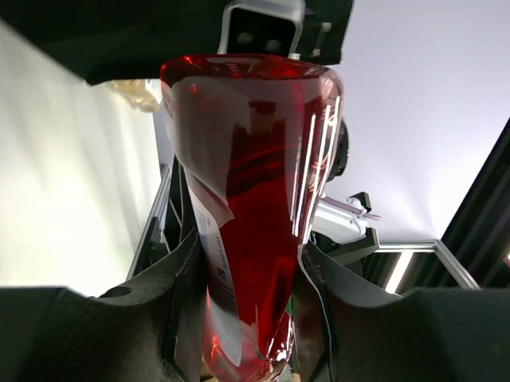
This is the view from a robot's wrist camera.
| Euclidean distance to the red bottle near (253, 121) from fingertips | 7.8 cm. |
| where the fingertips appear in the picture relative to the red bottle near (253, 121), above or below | Below. |
